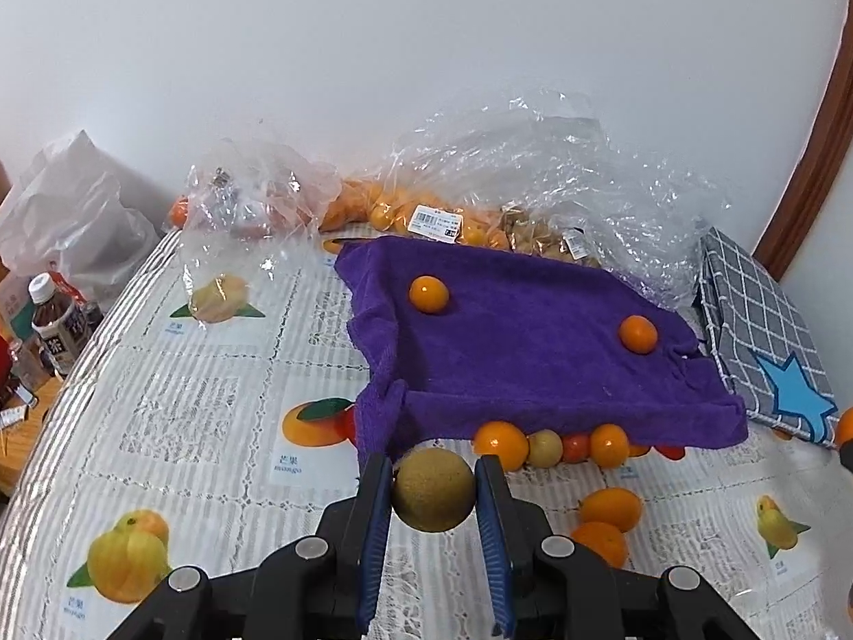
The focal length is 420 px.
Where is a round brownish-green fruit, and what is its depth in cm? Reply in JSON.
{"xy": [434, 489], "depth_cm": 10.3}
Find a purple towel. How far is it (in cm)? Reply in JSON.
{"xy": [535, 344], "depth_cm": 37.8}
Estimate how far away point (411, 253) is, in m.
0.407
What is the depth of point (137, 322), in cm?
30.9
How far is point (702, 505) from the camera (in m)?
0.277
